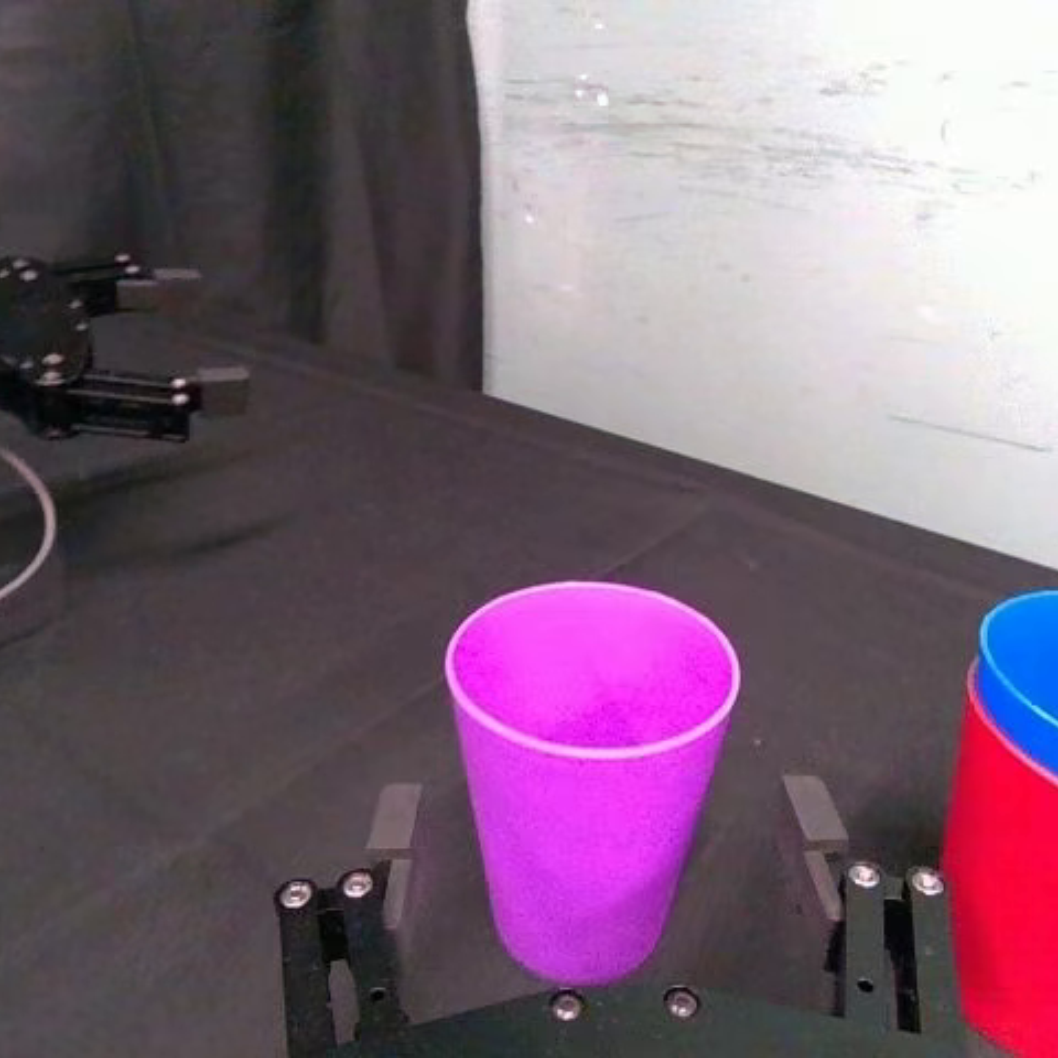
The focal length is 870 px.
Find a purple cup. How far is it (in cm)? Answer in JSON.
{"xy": [594, 770], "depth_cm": 16.4}
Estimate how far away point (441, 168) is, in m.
0.845
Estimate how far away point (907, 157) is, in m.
0.642
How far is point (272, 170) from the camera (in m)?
0.793
